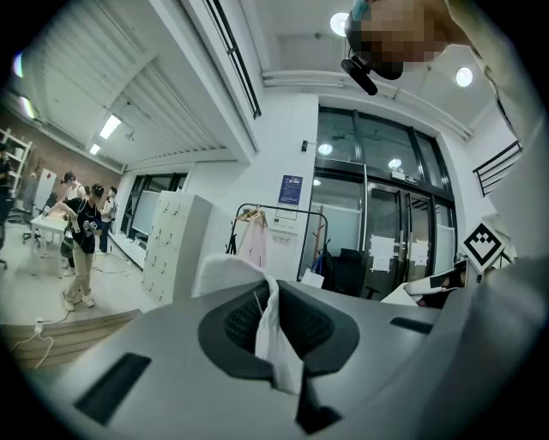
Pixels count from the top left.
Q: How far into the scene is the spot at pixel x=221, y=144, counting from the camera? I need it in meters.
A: 2.089 meters.
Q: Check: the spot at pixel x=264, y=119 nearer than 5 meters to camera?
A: Yes.
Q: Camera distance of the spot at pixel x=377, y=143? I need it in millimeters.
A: 2266 millimeters from the camera.
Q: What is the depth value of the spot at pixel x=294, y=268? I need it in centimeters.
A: Maybe 166.0 centimeters.
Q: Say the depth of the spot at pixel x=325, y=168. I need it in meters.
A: Roughly 2.148 meters.
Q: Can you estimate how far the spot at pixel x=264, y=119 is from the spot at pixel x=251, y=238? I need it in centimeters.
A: roughly 252.6 centimeters
